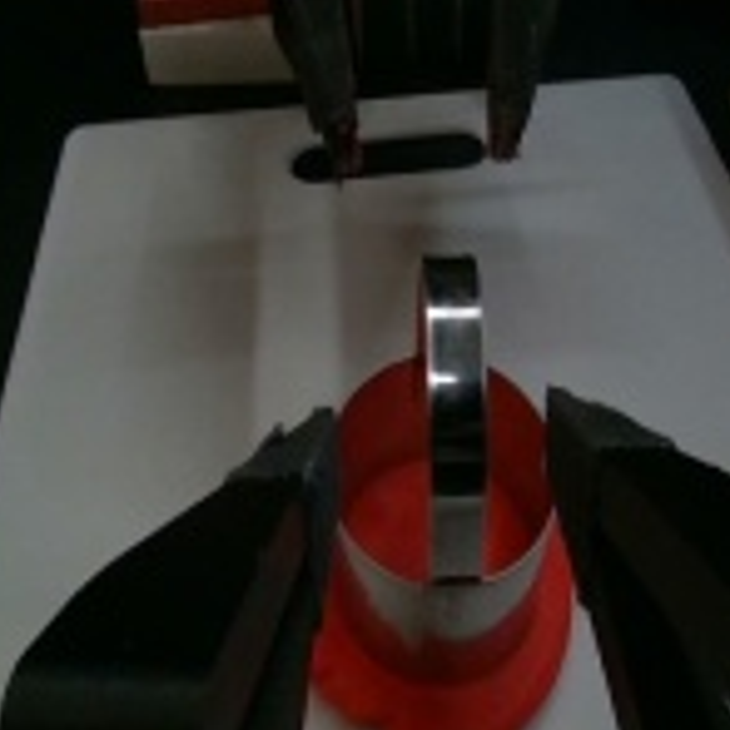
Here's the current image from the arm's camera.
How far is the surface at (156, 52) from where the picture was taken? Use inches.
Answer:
approximately 13.3 in
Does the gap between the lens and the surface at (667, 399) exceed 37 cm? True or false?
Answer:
false
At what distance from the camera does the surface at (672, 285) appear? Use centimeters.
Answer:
approximately 26.6 cm
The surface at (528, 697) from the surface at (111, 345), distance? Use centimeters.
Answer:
approximately 15.5 cm
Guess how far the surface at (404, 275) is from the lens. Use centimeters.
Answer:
approximately 27.1 cm
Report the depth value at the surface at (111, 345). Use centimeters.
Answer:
approximately 25.6 cm
